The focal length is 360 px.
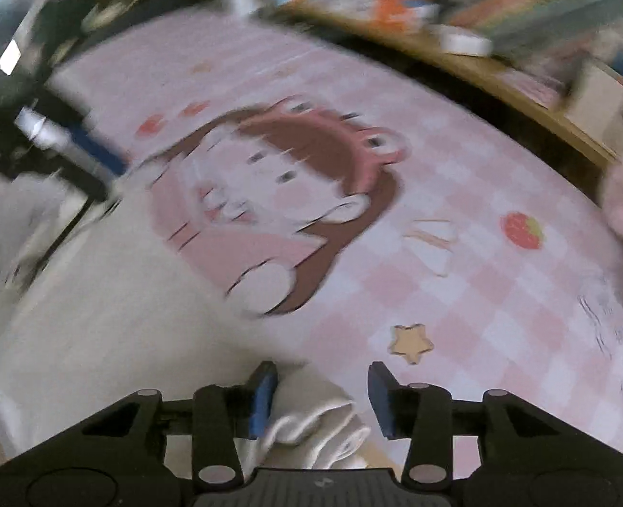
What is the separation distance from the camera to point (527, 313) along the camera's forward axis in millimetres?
210

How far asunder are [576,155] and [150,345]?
1.470 feet

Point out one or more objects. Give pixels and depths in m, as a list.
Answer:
- garment [93,301]: 0.189 m

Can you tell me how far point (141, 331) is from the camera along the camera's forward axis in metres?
0.180

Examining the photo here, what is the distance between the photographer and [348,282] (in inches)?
8.86

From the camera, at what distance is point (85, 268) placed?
201 millimetres

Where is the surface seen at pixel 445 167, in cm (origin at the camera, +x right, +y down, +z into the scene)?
(11.5, -7.6, 28.8)

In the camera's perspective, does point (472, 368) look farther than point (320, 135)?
No

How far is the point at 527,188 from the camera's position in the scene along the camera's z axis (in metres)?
0.277

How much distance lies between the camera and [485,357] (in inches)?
7.64

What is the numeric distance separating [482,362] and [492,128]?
0.257 m

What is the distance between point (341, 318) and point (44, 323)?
0.193m

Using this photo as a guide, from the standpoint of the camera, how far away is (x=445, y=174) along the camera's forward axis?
28.2 cm

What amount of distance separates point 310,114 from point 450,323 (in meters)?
0.234

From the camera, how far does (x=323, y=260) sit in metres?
0.234

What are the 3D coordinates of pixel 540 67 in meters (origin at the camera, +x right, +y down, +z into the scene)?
(0.257, -0.220, 0.307)

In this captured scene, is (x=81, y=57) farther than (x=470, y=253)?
Yes

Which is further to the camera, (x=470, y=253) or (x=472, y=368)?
(x=470, y=253)
